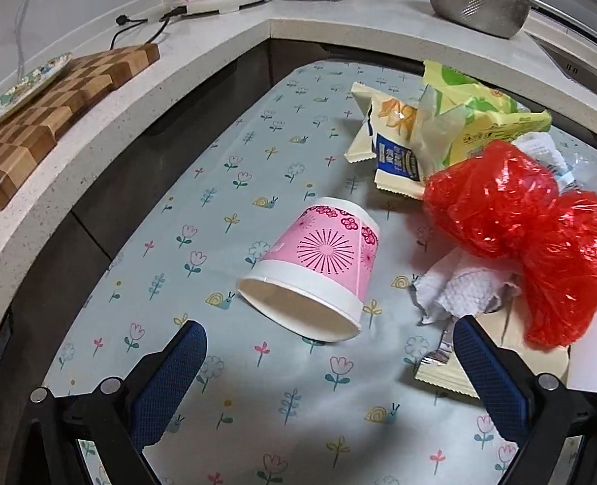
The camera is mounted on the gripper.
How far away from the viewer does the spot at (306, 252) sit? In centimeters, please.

Roughly 17.8 centimeters

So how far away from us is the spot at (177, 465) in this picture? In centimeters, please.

Roughly 14.5 centimeters

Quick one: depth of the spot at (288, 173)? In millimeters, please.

Roughly 290 millimeters

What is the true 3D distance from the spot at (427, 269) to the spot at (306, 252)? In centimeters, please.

Roughly 10.3 centimeters

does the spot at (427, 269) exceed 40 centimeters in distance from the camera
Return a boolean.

False

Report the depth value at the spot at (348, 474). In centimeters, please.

Roughly 14.1 centimeters

